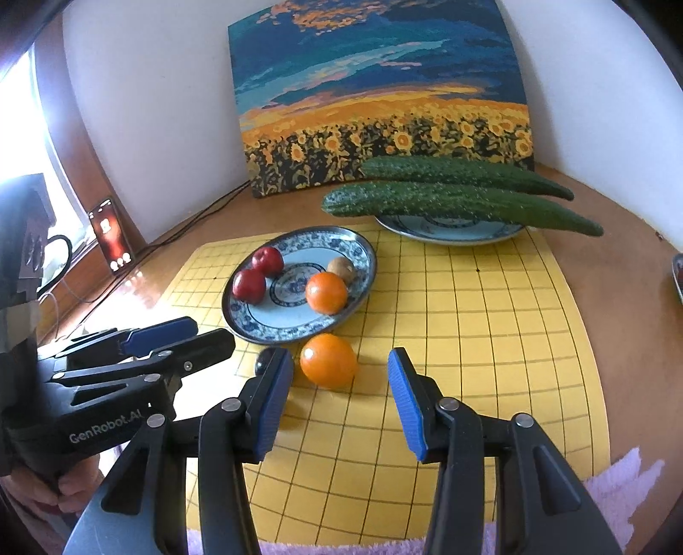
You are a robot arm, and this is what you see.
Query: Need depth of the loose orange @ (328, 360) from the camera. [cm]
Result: 15.0 cm
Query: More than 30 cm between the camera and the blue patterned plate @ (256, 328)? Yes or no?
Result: no
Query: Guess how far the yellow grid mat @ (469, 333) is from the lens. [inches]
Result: 6.6 in
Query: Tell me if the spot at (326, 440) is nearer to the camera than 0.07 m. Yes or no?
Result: no
